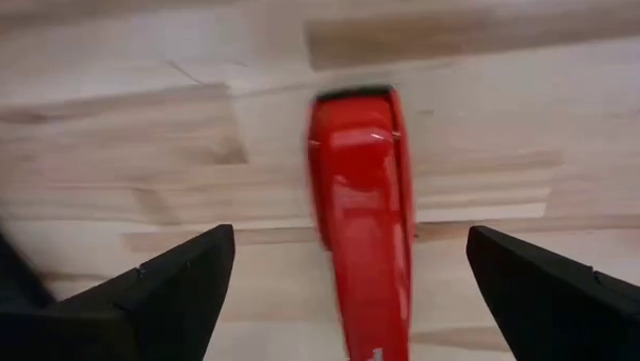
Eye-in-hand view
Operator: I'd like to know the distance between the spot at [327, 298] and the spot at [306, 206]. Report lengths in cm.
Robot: roughly 7.8 cm
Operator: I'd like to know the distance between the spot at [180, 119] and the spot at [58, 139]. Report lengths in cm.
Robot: roughly 7.4 cm
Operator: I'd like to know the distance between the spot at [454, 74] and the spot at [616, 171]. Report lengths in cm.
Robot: roughly 9.6 cm
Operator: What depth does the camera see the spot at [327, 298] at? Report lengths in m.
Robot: About 0.232 m from the camera.
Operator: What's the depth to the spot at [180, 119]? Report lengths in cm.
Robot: About 17.0 cm from the camera.
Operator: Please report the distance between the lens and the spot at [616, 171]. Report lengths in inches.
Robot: Close to 6.4 in.
